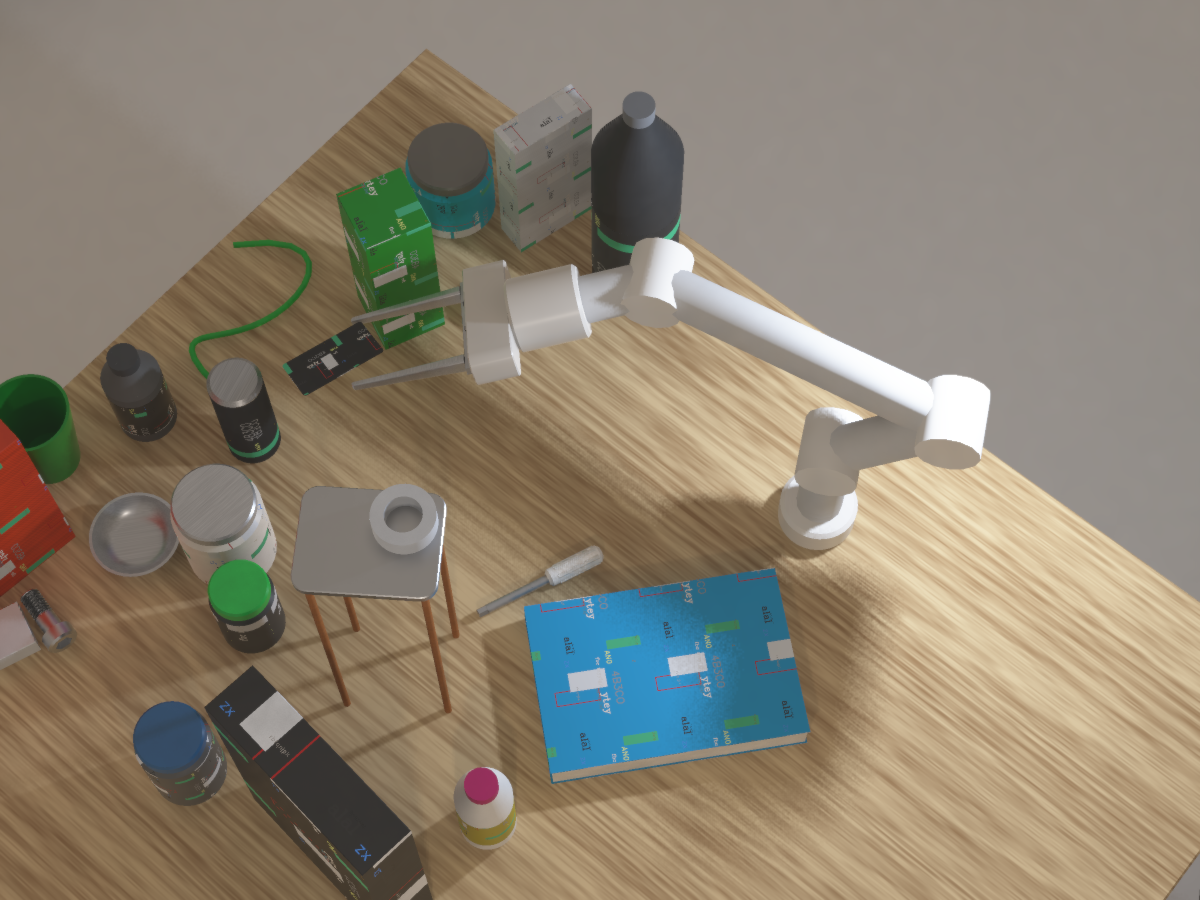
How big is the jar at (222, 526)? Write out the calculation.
Real size ≈ 9.2 cm
Opposite edges: (200, 466), (234, 559)
Size in the image = √((234 − 200)² + (559 − 466)²) = 99 px
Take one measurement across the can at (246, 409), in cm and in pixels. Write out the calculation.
Real size ≈ 5.2 cm
Opposite edges: (218, 419), (270, 402)
Size in the image = √((270 − 218)² + (419 − 402)²) = 55 px
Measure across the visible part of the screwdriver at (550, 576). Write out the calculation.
Real size ≈ 13.3 cm
Opposite edges: (477, 613), (601, 552)
Size in the image = √((601 − 477)² + (613 − 552)²) = 138 px
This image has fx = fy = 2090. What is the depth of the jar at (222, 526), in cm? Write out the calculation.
Distance from the camera = focal length × real size ÷ size in the image = 2090 × 9.2 ÷ 99 = 194.2 cm
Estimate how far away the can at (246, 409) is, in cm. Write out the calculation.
Distance from the camera = focal length × real size ÷ size in the image = 2090 × 5.2 ÷ 55 = 197.6 cm
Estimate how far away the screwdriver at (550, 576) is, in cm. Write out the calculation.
Distance from the camera = focal length × real size ÷ size in the image = 2090 × 13.3 ÷ 138 = 201.4 cm
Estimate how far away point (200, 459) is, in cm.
208.3
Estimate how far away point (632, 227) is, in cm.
199.9
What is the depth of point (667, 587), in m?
1.99
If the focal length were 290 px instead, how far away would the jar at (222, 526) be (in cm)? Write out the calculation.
Distance from the camera = focal length × real size ÷ size in the image = 290 × 9.2 ÷ 99 = 26.9 cm
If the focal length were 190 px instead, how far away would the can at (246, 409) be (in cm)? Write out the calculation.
Distance from the camera = focal length × real size ÷ size in the image = 190 × 5.2 ÷ 55 = 18.0 cm
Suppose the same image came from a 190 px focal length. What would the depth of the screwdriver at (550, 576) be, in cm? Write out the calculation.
Distance from the camera = focal length × real size ÷ size in the image = 190 × 13.3 ÷ 138 = 18.3 cm
